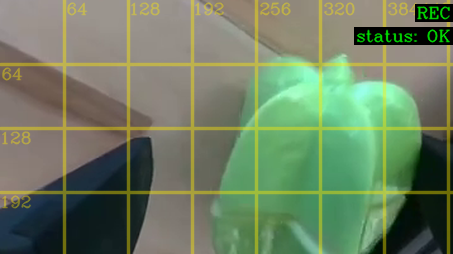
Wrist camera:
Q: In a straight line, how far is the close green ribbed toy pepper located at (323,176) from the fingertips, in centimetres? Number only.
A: 1.7
